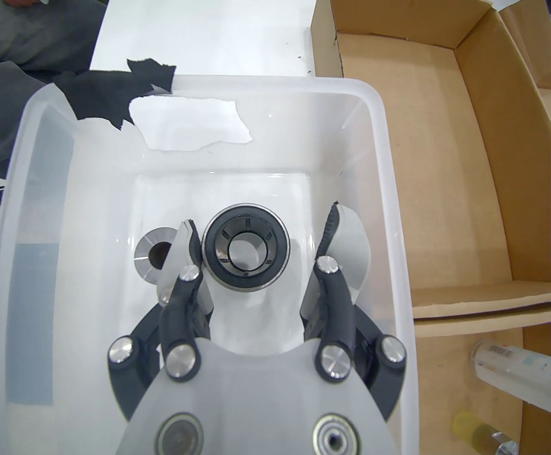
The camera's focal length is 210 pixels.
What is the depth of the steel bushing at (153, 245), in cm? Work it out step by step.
True size ≈ 3.4 cm
Endpoints: (141, 276), (161, 227)
Apparent size = √((161 - 141)² + (276 - 227)²) = 53 px
Depth = focal length × true size / apparent size = 210 × 3.4 / 53 = 13.5 cm
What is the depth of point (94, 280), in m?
0.168
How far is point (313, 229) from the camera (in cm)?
19.5
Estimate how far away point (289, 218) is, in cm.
19.6
